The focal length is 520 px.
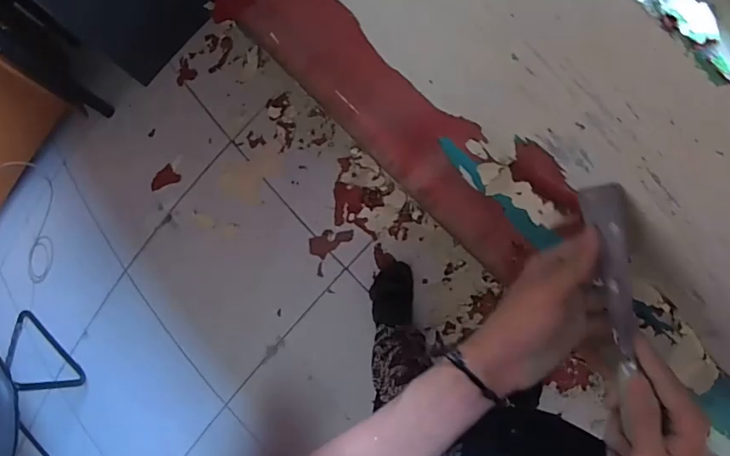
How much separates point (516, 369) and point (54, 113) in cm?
230.6

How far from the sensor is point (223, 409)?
1593 millimetres

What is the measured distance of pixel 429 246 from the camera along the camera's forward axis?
1519 mm

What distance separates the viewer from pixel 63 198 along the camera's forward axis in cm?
187.5

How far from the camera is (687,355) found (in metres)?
0.370

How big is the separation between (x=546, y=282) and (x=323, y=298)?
1.261 meters

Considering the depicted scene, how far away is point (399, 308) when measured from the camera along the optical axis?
151.2 centimetres

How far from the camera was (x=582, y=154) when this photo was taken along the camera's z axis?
0.940 ft

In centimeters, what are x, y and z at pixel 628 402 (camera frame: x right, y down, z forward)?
(16.6, 11.7, 29.4)

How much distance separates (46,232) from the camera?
1.879 metres

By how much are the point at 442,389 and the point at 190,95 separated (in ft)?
5.605

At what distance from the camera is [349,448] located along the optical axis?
383 millimetres

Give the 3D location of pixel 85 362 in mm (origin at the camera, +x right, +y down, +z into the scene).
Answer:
(-1111, 480, 1747)

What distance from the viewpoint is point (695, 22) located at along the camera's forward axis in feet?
0.430

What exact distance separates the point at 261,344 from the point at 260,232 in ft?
1.142

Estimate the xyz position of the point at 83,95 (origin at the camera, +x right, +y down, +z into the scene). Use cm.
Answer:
(-125.9, -54.1, 196.2)
